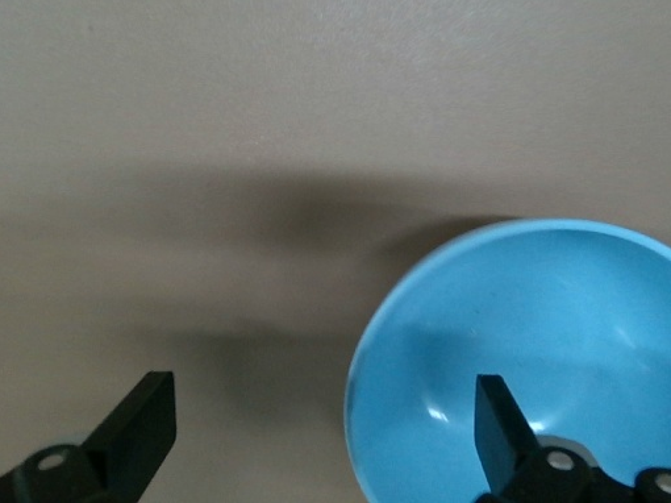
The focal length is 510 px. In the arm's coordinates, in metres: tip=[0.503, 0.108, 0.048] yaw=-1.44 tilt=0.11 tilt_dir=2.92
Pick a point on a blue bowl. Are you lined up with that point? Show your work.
Blue bowl: pixel (622, 352)
Going straight down, the gripper lands at: (340, 311)
Gap right in the image ~ 0.114 m
Gap up in the image ~ -0.011 m
Image right, in the arm's axes = (cos(yaw), sin(yaw)) = (cos(-1.44), sin(-1.44)) = (0.130, -0.991)
Image up, in the arm's axes = (-sin(yaw), cos(yaw)) = (0.991, 0.130)
Move = gap right * image right + gap up * image up = 0.114 * (0.130, -0.991) + (-0.011) * (0.991, 0.130) = (0.004, -0.114) m
New position = tip + move = (0.503, 0.108) + (0.004, -0.114) = (0.507, -0.006) m
Length of the move = sqrt(0.004**2 + (-0.114)**2) = 0.114 m
Lined up (within 0.02 m)? 0.114 >= 0.02, so no
